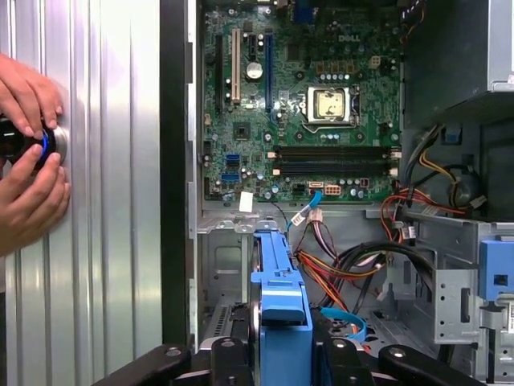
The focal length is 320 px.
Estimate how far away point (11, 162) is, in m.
0.38
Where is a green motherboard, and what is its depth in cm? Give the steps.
Position in the image: (302, 98)
Edge pixels: (300, 200), (302, 21)
Apparent size = √((302 - 300)² + (200 - 21)²) = 179 px
Actual size ≈ 22.3 cm
Depth = focal length × actual size / apparent size = 320 × 22.3 / 179 = 39.9 cm
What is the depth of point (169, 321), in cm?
24.5
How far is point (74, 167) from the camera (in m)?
0.42
